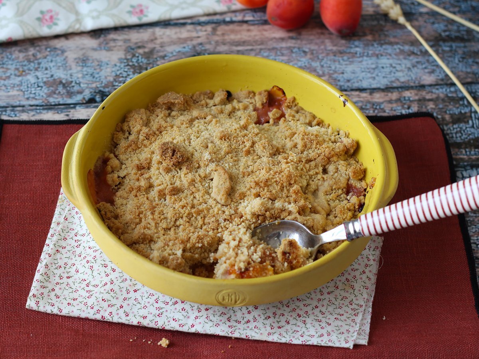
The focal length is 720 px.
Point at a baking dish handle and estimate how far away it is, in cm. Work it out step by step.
Location: (388, 169)
Edges: (379, 130), (390, 200)
Apparent span = √((390 - 379)² + (200 - 130)²) = 71 px
Actual span ≈ 5.9 cm
Distance from the camera = focal length × actual span / apparent span = 720 × 5.9 / 71 = 59.8 cm
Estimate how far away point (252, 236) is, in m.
0.578
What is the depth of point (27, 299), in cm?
59.4
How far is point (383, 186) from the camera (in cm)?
58.3
